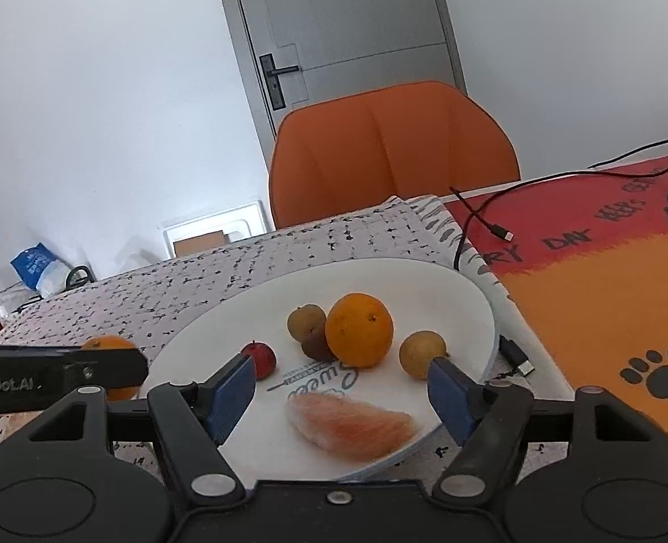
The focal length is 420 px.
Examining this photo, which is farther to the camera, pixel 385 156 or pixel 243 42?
pixel 243 42

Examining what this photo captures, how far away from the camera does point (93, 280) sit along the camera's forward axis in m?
1.870

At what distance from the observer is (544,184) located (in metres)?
0.503

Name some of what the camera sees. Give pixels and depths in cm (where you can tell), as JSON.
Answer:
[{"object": "plate", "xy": [464, 296], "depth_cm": 24.0}, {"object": "small red fruit", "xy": [260, 358]}, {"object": "black cable", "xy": [478, 215]}, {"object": "peeled pomelo segment", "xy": [353, 425]}]

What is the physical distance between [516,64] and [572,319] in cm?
115.5

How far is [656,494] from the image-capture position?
4.4cm

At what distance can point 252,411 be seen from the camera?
24.1cm

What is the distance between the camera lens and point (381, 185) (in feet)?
2.672

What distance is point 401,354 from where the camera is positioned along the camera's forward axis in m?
0.227

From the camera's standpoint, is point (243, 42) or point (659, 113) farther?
point (243, 42)

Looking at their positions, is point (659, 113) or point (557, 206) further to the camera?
point (659, 113)

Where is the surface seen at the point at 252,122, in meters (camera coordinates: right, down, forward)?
(-0.339, -0.616, 1.662)

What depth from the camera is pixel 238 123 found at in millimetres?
1661

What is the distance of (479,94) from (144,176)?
4.779ft

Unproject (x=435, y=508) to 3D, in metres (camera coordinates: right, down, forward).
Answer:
(0.014, 0.034, 0.052)

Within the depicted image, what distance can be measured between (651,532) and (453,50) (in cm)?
184.5

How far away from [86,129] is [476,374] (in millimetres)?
1996

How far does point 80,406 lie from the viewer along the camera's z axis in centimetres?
7.7
